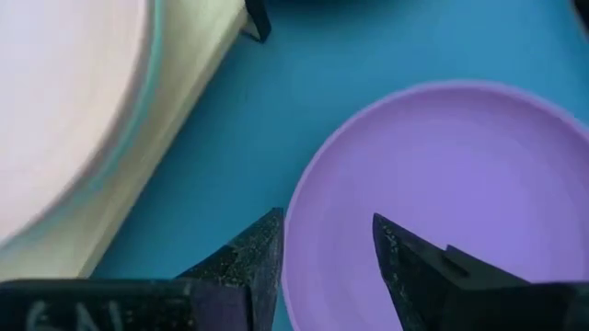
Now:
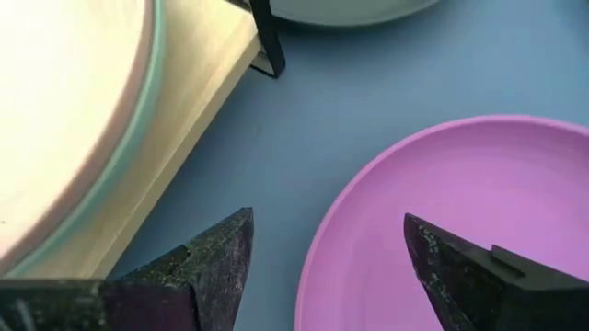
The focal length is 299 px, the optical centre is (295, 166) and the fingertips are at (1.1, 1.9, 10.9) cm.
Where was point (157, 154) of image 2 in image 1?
[158, 119]
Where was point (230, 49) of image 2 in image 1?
[219, 20]
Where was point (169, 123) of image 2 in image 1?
[168, 89]
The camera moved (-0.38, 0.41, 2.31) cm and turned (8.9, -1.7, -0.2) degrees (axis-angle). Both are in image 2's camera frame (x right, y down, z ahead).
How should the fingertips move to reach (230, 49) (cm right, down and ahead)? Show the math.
Same point in image 1: (219, 20)
Lens distortion: small
Without the rotation = (219, 20) rotated by (-8.9, 1.7, 0.2) degrees = (233, 74)
Shift in y = 74 - 49 = 25 px
Pixels from centre = 74 - 166 = -92 px
Depth = (focal length · move down - pixels from centre · move ahead) / shift = (299 · 0.41 - (-92) · 2.31) / 25 = (122.59 - (-212.52)) / 25 = 335.11 / 25 = 13.4 cm
Right of the camera = (x - centre x) · depth / focal length = (230 - 295) · 13.4 / 299 = -2.9 cm
Down from the camera = (y - centre y) · depth / focal length = (49 - 166) · 13.4 / 299 = -5.2 cm
From the fingertips = (right, down, depth) - fingertips = (-2.9, -5.2, 13.4) - (1.1, 1.9, 10.9) = (-4.0, -7.1, 2.5) cm
Between the fingers? no
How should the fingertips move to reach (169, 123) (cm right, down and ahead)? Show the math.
Same point in image 1: (168, 89)
Lens distortion: small
Without the rotation = (168, 89) rotated by (-8.9, 1.7, 0.2) degrees = (182, 137)
Shift in y = 137 - 123 = 14 px
Pixels from centre = 137 - 166 = -29 px
Depth = (focal length · move down - pixels from centre · move ahead) / shift = (299 · 0.41 - (-29) · 2.31) / 14 = (122.59 - (-66.99)) / 14 = 189.58 / 14 = 13.5 cm
Right of the camera = (x - centre x) · depth / focal length = (169 - 295) · 13.5 / 299 = -5.7 cm
Down from the camera = (y - centre y) · depth / focal length = (123 - 166) · 13.5 / 299 = -1.9 cm
From the fingertips = (right, down, depth) - fingertips = (-5.7, -1.9, 13.5) - (1.1, 1.9, 10.9) = (-6.8, -3.8, 2.6) cm
Between the fingers? no
